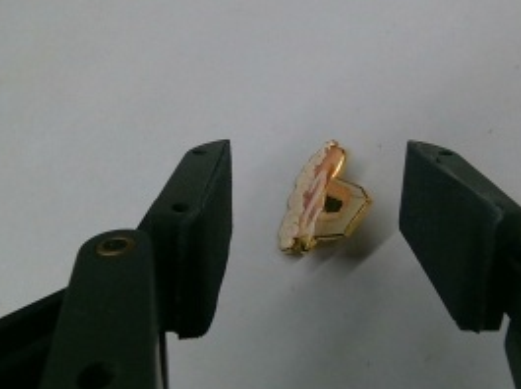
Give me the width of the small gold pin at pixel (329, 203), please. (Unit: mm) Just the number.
29

